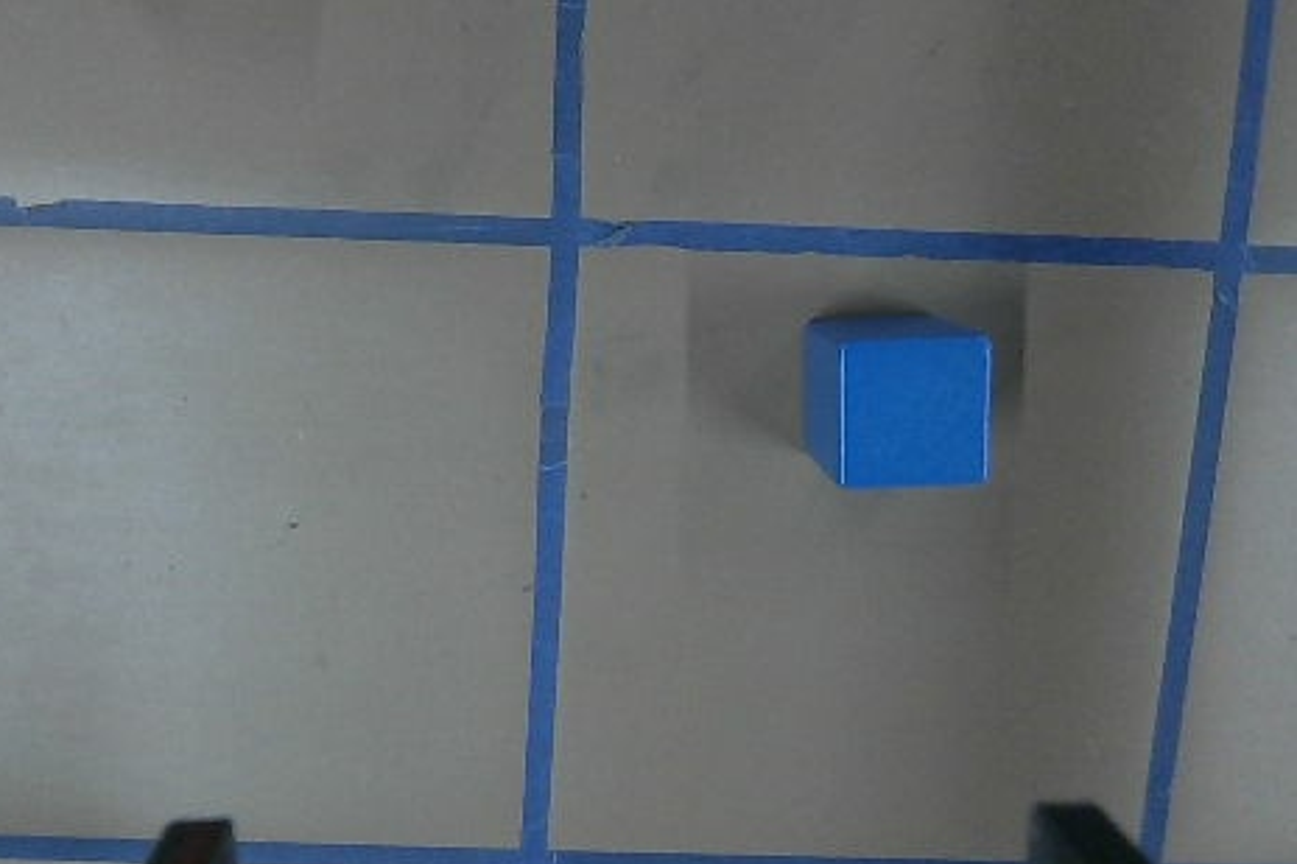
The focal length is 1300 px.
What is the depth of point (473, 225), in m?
0.450
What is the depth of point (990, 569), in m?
0.475
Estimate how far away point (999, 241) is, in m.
0.455
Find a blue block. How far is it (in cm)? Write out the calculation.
Location: (893, 384)
Endpoints: (806, 402), (990, 402)
Span in pixels = 990 - 806 = 184 px
Real span ~ 6.0 cm
Distance from the camera = focal length * real span / span in pixels = 1300 * 6.0 / 184 = 42.4 cm
